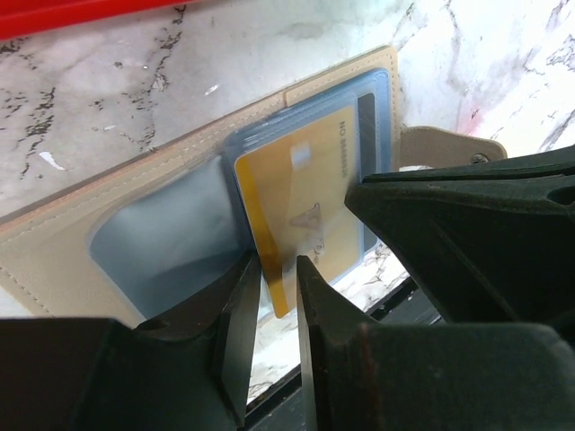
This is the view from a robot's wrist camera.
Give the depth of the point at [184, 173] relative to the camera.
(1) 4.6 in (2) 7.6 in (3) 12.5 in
(1) 4.6 in
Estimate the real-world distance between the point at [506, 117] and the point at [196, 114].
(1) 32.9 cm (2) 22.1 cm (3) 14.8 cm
(2) 22.1 cm
